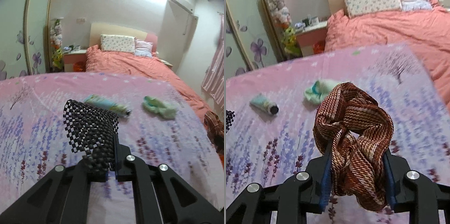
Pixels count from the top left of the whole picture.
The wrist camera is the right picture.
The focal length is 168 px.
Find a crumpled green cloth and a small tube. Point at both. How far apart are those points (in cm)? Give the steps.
Crumpled green cloth: pixel (317, 91), depth ~ 29.9 cm
Small tube: pixel (264, 105), depth ~ 28.7 cm
Gap across the image ~ 11.0 cm
Depth gap = 29.9 - 28.7 = 1.2 cm
Distance = sqrt(gap across the image**2 + depth gap**2) = sqrt(11.0**2 + 1.2**2) = 11.1 cm
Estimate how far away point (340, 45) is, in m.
1.192
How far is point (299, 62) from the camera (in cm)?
45.1
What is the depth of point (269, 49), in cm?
191.4
